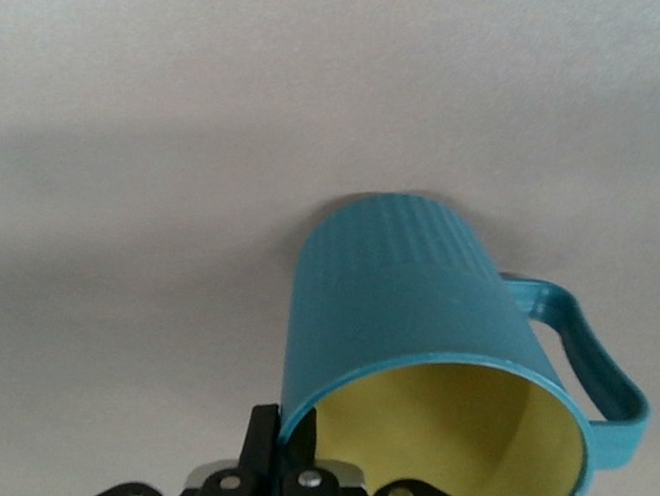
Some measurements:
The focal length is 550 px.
more distant: the cup at pixel (431, 361) or the spot at (140, 29): the spot at (140, 29)
the spot at (187, 305) z distance from camera: 24.1cm
the spot at (568, 49) depth value: 19.6cm
depth to the spot at (260, 90): 20.7cm
the spot at (16, 426) → the spot at (365, 419) length: 19.0cm
camera-to-spot at (16, 426) distance: 27.5cm
estimated depth of the spot at (365, 419): 19.9cm
